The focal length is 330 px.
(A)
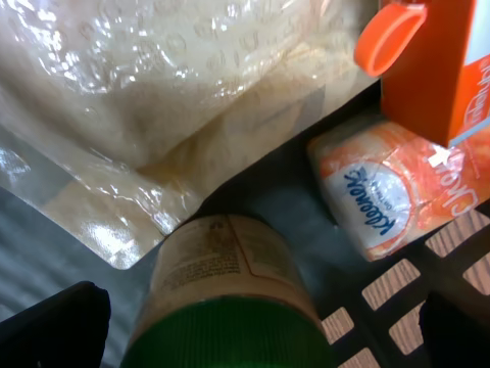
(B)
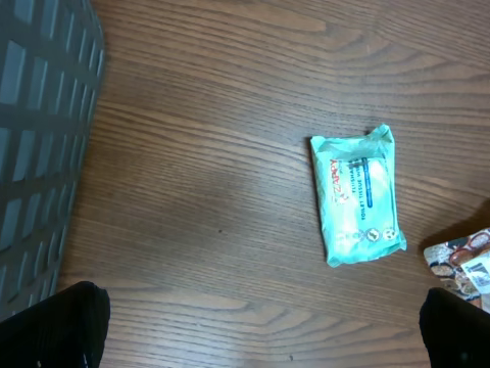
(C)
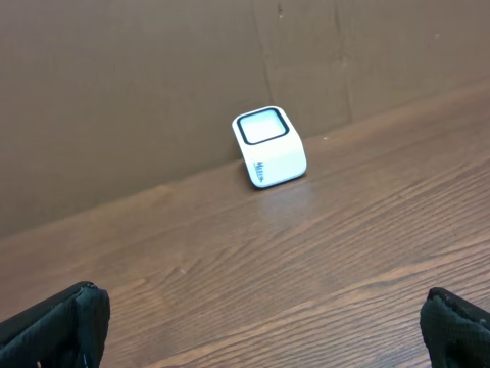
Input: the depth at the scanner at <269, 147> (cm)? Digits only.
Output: 48.5
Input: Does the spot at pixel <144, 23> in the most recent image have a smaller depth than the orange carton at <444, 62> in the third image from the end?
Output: No.
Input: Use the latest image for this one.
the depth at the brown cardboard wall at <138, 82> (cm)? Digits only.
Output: 56.0
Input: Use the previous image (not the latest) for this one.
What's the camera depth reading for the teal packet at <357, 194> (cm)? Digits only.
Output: 30.3
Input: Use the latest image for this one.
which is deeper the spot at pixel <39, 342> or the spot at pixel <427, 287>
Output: spot at pixel <427, 287>
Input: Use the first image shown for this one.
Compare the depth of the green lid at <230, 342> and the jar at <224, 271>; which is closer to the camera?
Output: green lid
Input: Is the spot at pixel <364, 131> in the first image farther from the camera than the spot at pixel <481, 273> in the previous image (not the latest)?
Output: No.
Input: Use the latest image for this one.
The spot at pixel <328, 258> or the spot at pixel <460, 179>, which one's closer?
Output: spot at pixel <328, 258>
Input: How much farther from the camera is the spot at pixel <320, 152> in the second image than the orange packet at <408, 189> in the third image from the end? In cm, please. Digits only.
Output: 19.1
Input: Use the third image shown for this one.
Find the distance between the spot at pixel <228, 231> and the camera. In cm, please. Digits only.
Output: 44.0
